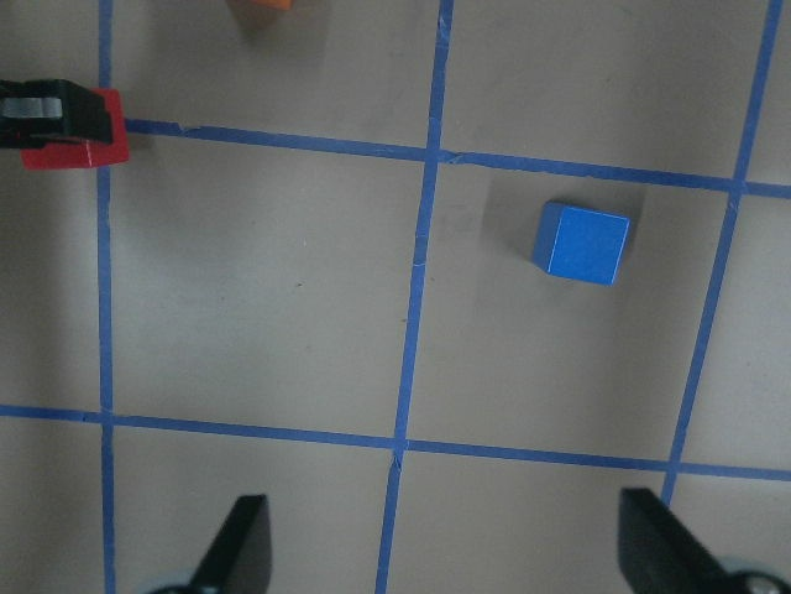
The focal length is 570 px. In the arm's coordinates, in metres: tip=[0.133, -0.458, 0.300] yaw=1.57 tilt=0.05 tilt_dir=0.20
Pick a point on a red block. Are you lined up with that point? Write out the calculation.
Red block: at (83, 155)
Spot straight below the gripper: (409, 308)
Offset right in the image ≈ -0.201 m
Offset up in the image ≈ 0.117 m
Image right, in the arm's axes = (cos(yaw), sin(yaw)) = (cos(1.57), sin(1.57)) = (0.001, 1.000)
Image up, in the arm's axes = (-sin(yaw), cos(yaw)) = (-1.000, 0.001)
Move = offset right × image right + offset up × image up = -0.201 × (0.001, 1.000) + 0.117 × (-1.000, 0.001) = (-0.117, -0.201) m
New position = tip + move = (0.133, -0.458) + (-0.117, -0.201) = (0.016, -0.659) m
Length of the move = √((-0.117)² + (-0.201)²) = 0.233 m
Lined up (within 0.02 m)? 0.233 ≥ 0.02, so no
